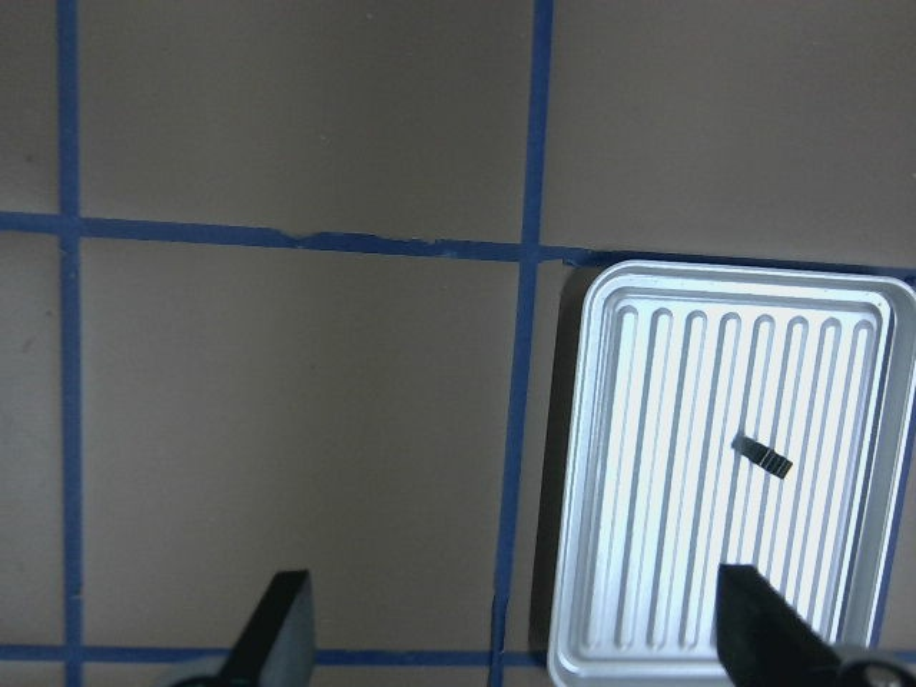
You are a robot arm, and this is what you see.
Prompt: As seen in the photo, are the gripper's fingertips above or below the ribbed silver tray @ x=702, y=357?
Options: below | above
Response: below

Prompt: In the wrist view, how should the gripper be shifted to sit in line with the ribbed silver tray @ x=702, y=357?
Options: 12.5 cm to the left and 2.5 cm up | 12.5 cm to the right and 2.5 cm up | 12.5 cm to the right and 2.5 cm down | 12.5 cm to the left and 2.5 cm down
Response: 12.5 cm to the right and 2.5 cm up

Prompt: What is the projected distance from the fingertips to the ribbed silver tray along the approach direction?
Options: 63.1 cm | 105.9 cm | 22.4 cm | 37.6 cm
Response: 22.4 cm

